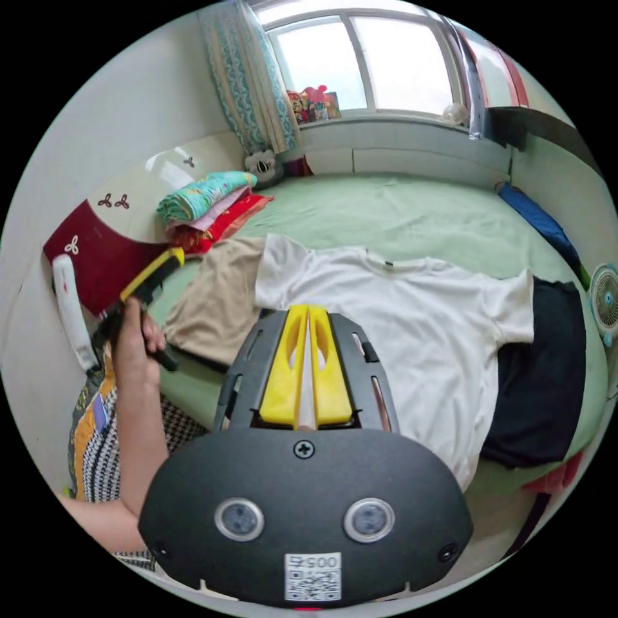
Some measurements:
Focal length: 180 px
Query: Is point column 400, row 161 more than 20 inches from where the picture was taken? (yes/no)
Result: Yes
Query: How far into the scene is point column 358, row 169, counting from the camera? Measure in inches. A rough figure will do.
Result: 44 inches.
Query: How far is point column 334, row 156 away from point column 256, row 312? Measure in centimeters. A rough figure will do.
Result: 146 centimeters
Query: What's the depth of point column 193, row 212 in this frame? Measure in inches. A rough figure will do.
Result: Roughly 25 inches from the viewpoint.
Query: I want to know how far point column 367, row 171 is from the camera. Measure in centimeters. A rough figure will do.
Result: The camera is 112 centimeters from point column 367, row 171.
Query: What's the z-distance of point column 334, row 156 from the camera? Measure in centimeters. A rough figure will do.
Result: It's 110 centimeters away.
